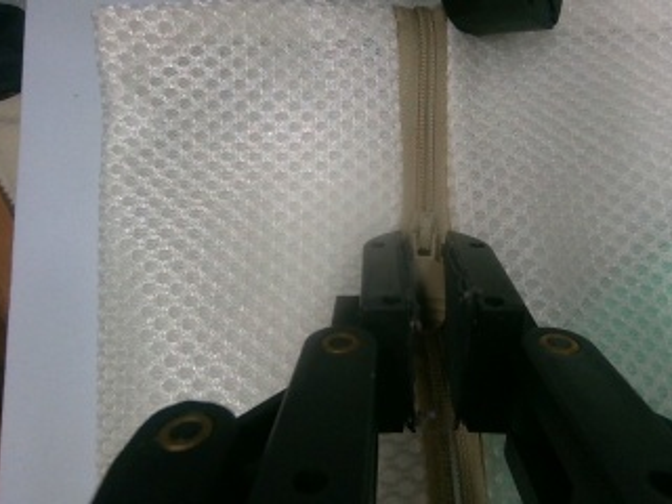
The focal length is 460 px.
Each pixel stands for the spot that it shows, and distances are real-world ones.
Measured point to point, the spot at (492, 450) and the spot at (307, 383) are 5 cm apart.
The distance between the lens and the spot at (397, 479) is 9 cm.
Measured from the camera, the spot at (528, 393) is 6 cm away.
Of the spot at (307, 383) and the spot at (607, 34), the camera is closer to the spot at (307, 383).
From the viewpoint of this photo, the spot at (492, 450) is 9 cm away.
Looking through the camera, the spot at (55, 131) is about 13 cm away.
